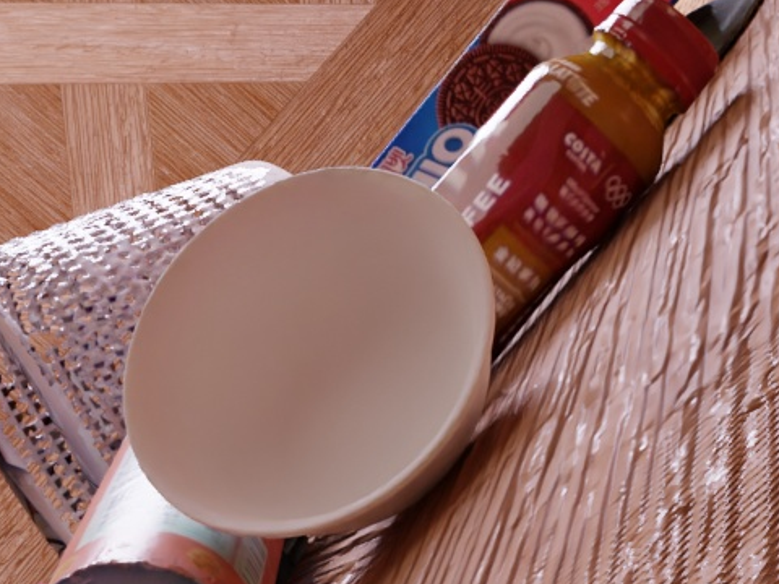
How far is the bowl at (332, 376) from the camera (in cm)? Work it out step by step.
Edge pixels: (125, 357), (492, 357)
Real size ≈ 11.2 cm
Size in pixels = 492 - 125 = 367 px
Focal length ≈ 1490 px
Depth = focal length × real size / size in pixels = 1490 × 11.2 / 367 = 45.5 cm
